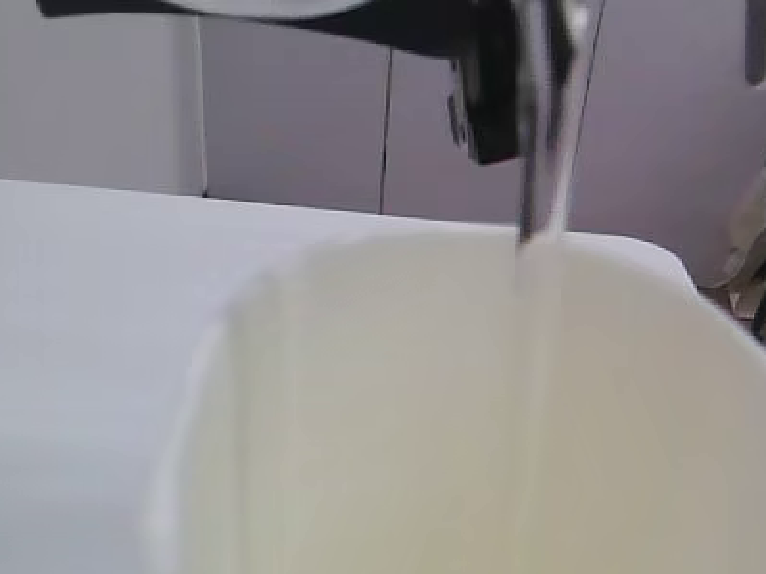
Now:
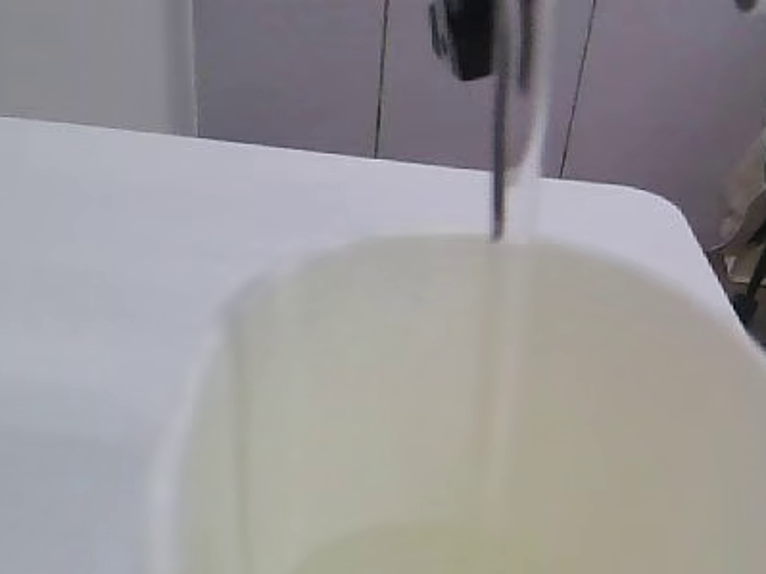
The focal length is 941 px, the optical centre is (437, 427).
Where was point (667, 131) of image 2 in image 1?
[668, 171]
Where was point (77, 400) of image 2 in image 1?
[98, 456]
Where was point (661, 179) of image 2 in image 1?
[663, 218]
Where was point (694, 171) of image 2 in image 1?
[696, 210]
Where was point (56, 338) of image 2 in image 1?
[76, 395]
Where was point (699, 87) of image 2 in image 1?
[699, 128]
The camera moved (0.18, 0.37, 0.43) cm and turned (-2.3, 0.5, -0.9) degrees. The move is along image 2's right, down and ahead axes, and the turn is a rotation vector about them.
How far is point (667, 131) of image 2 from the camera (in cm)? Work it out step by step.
Match in image 1: (668, 171)
Lens distortion: small
With the camera's turn undone = (668, 171) rotated by (2.3, -0.5, 0.9) degrees = (666, 134)
Disparity in y = 134 - 131 = 3 px, too small to triangulate
Depth ≈ 178.2 cm
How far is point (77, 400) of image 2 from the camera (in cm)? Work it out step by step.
Match in image 1: (98, 456)
Lens distortion: small
With the camera's turn undone = (98, 456) rotated by (2.3, -0.5, 0.9) degrees = (89, 413)
Disparity in y = 413 - 400 = 13 px
Pixels from centre = 413 - 427 = -14 px
Depth = (focal length · move down - pixels from centre · move ahead) / disparity = (941 · 0.37 - (-14) · 0.43) / 13 = (348.17 - (-6.02)) / 13 = 354.19 / 13 = 27.2 cm
